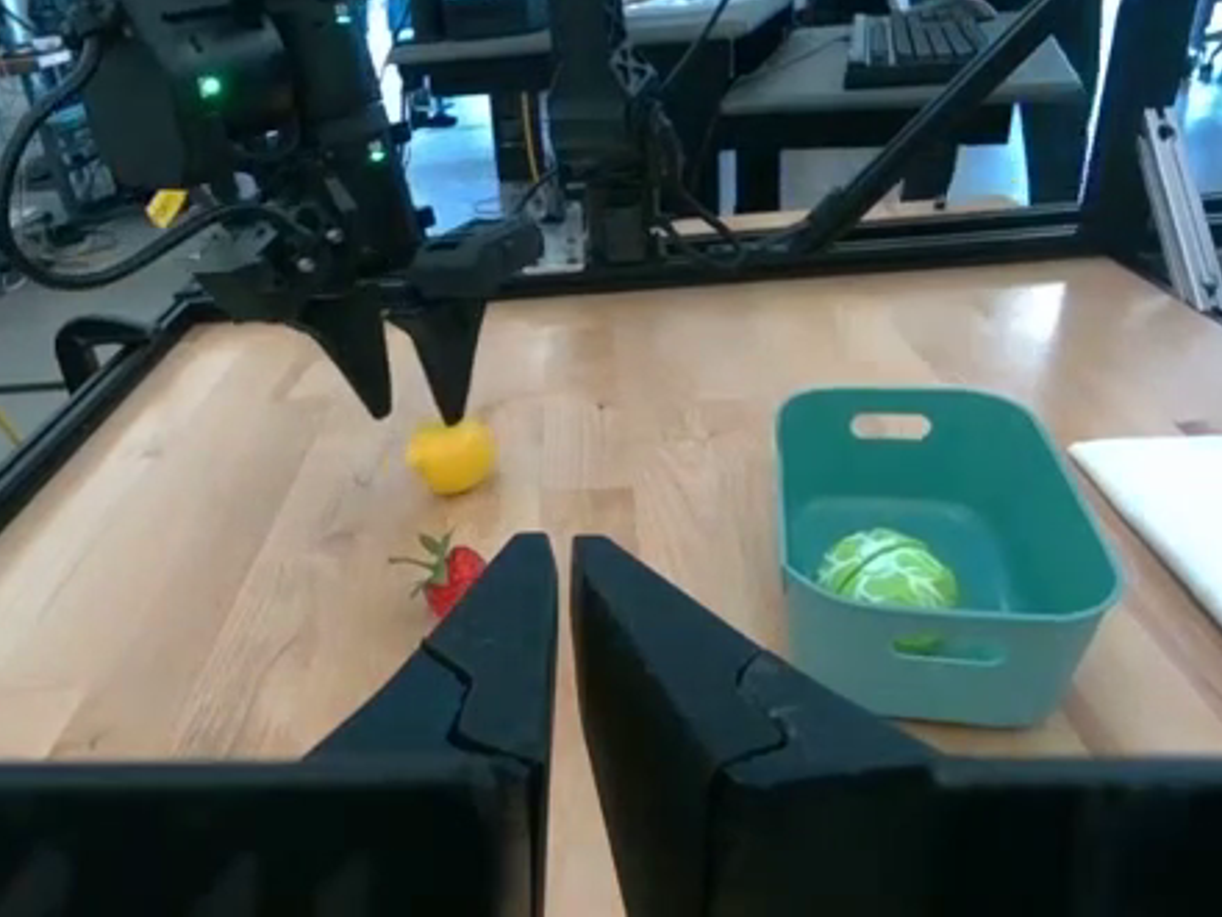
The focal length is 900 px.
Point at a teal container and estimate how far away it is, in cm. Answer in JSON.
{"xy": [931, 462], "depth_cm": 40.6}
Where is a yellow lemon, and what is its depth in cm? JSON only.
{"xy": [451, 454], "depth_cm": 46.2}
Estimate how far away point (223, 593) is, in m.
0.425
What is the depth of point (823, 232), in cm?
68.2
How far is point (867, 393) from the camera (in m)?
0.403
